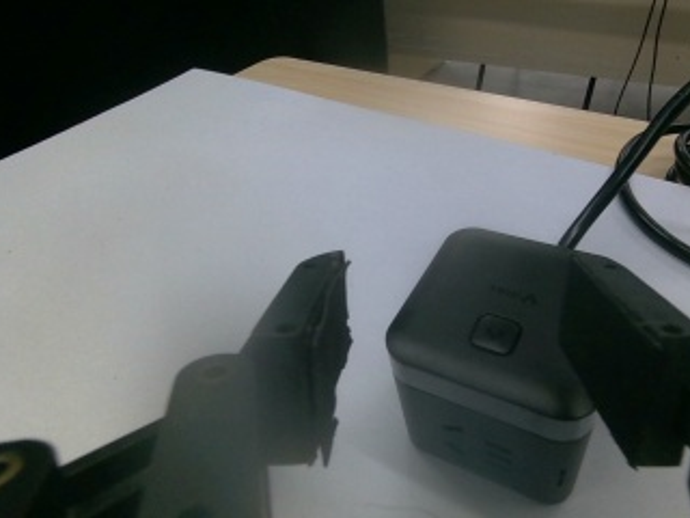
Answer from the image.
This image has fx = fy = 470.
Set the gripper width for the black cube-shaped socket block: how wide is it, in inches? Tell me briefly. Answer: Best guess: 1.8 in.
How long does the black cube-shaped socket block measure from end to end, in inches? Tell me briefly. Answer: Somewhere around 3.2 in.
